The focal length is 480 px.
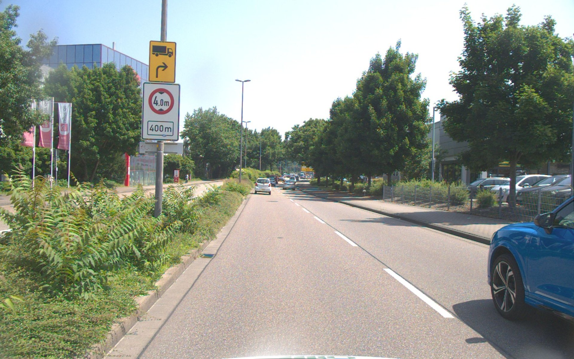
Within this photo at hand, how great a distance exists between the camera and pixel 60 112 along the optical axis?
141 ft

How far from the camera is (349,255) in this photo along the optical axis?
999cm

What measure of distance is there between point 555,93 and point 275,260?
1303 cm

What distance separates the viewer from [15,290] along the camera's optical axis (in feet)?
12.3

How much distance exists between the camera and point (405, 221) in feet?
60.8

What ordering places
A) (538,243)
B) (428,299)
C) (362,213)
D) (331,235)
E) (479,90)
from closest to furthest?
(538,243) → (428,299) → (331,235) → (479,90) → (362,213)

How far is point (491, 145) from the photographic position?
61.4ft

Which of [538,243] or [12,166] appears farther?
[12,166]

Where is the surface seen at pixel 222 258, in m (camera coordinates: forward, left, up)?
(9.31, 1.33, -1.50)

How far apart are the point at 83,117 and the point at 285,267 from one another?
140 feet

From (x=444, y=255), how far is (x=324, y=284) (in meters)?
4.02

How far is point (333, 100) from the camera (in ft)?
183

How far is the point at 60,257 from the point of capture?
4484mm

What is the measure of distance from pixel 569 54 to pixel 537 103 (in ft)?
10.3

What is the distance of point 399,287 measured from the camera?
22.9 feet

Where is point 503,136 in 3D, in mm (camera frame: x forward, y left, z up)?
(18219, -8008, 1443)

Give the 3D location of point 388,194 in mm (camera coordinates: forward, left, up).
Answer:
(34114, -6828, -1213)

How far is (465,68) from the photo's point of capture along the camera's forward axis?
1937cm

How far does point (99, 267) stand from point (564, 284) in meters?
4.29

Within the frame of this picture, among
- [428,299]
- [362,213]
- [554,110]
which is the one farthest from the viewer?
[362,213]

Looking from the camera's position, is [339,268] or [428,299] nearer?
[428,299]

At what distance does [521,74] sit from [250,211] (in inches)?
497

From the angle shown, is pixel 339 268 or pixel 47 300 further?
pixel 339 268
